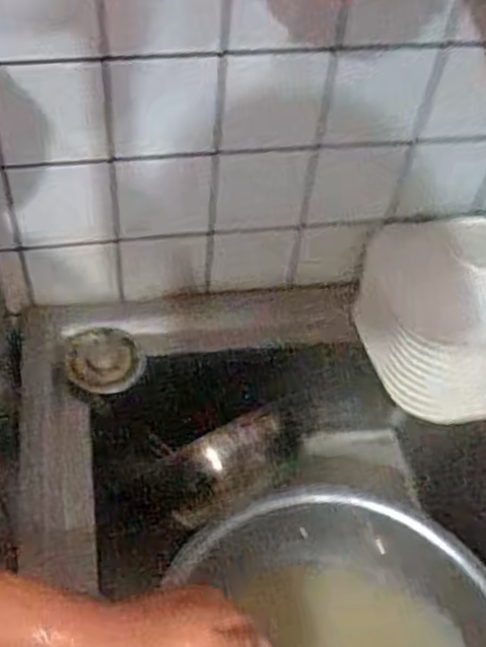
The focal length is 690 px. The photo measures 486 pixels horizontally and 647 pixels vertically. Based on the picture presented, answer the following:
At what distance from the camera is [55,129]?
0.612 m

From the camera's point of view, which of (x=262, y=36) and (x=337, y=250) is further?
(x=337, y=250)

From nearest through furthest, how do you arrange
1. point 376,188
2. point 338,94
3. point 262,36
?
point 262,36, point 338,94, point 376,188

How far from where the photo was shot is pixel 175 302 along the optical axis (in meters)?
0.774

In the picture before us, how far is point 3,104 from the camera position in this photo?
1.908 ft

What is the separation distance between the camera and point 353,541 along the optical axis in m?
0.783

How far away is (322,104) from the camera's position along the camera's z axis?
64.5 centimetres

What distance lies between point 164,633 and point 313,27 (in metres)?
0.476

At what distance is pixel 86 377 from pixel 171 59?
0.313 meters

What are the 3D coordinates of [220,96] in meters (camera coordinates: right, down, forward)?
(-0.021, -0.200, 0.621)

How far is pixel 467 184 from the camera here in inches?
28.74

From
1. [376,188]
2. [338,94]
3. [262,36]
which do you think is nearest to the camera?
[262,36]

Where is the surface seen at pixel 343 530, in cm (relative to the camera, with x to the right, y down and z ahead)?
(11.2, 23.6, 77.8)

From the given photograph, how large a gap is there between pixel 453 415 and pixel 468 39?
34.0 centimetres

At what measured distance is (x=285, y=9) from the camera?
565 mm

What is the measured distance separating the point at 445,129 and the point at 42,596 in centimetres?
55.0

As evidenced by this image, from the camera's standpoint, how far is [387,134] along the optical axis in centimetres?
67.9

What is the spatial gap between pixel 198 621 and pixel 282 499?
34.0cm

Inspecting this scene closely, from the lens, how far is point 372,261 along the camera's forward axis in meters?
0.736

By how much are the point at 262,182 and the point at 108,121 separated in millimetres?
166

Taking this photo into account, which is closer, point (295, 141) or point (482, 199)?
point (295, 141)

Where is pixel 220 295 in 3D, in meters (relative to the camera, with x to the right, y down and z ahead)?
(-0.027, -0.031, 0.783)
